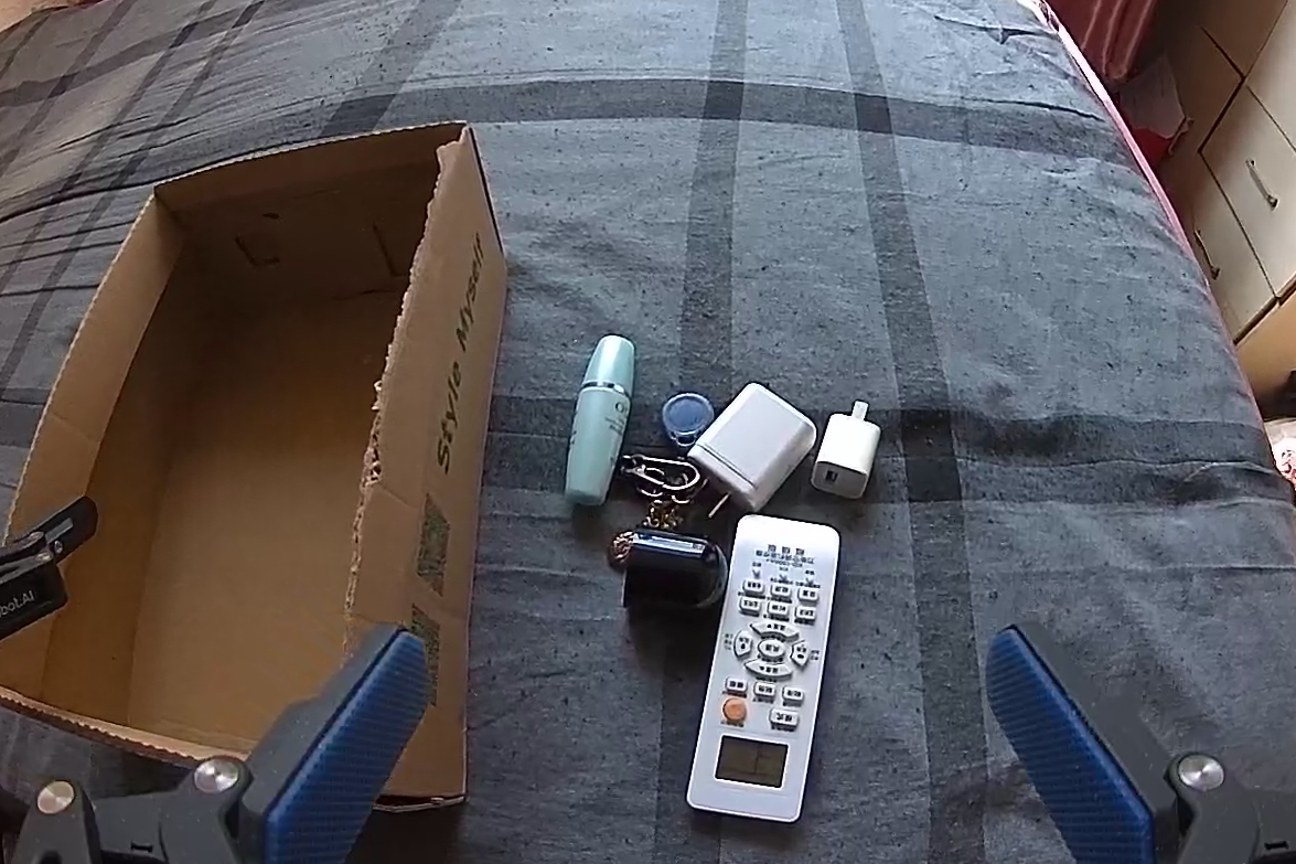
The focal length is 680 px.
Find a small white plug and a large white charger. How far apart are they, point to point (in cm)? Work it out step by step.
Small white plug: at (847, 450), depth: about 31.4 cm
Large white charger: at (749, 445), depth: about 31.4 cm
Difference in the image plane: about 4.6 cm
Depth difference = 31.4 - 31.4 = 0.0 cm
Total distance = sqrt(difference in the image plane^2 + depth difference^2) = sqrt(4.6^2 + 0.0^2) = 4.6 cm
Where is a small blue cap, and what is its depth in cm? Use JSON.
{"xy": [686, 418], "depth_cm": 33.8}
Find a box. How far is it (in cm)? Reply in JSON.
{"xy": [445, 373], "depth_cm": 26.4}
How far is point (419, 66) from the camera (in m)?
0.50
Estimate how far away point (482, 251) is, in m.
0.32
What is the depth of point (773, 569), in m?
0.29
